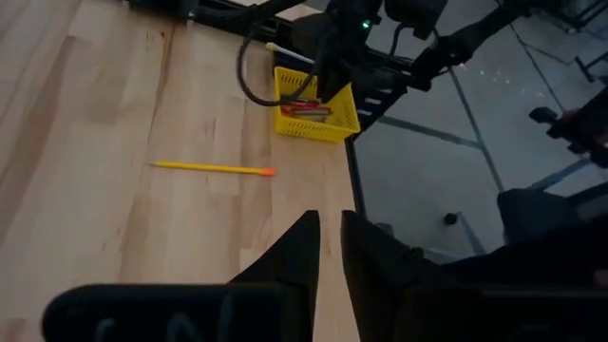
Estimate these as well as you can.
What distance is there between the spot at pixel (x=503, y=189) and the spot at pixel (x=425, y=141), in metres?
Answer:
0.71 m
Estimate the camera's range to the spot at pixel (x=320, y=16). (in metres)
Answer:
0.42 m
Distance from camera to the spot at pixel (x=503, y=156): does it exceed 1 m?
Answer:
yep
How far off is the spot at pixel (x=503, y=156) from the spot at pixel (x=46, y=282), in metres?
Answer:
2.83 m
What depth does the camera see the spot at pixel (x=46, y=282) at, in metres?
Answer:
0.32 m
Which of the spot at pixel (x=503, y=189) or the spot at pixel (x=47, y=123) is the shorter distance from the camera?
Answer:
the spot at pixel (x=47, y=123)
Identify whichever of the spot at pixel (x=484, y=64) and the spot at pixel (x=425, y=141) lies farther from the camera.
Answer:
the spot at pixel (x=484, y=64)
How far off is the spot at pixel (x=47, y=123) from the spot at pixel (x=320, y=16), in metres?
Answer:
0.39 m
